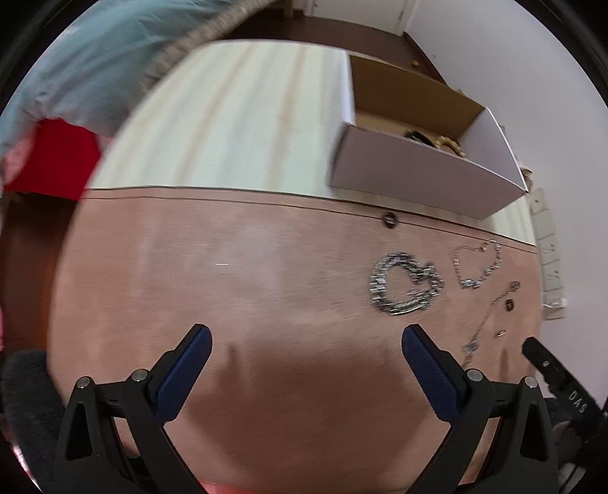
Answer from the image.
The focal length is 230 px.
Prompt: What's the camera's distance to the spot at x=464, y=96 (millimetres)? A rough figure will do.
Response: About 162 millimetres

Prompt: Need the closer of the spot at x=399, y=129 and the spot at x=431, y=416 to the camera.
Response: The spot at x=431, y=416

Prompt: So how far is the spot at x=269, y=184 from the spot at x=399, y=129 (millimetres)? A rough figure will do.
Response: About 162 millimetres

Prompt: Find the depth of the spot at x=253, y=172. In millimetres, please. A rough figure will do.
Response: About 182 millimetres

